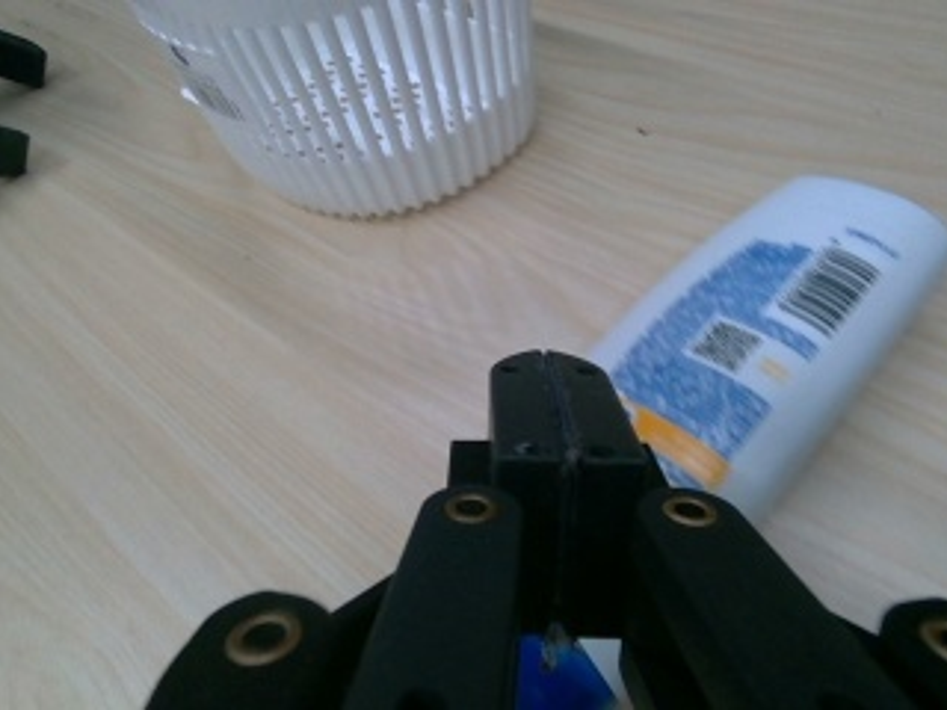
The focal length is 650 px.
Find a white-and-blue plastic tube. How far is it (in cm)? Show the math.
Pixel: (773, 332)
Endpoints: (685, 261), (854, 386)
Size in pixels = √((854 − 685)² + (386 − 261)²) = 210 px
Real size ≈ 5.5 cm
Depth = focal length × real size ÷ size in pixels = 650 × 5.5 ÷ 210 = 17.0 cm
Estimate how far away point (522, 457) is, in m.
0.08
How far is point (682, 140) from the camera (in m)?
0.25
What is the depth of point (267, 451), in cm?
20.5
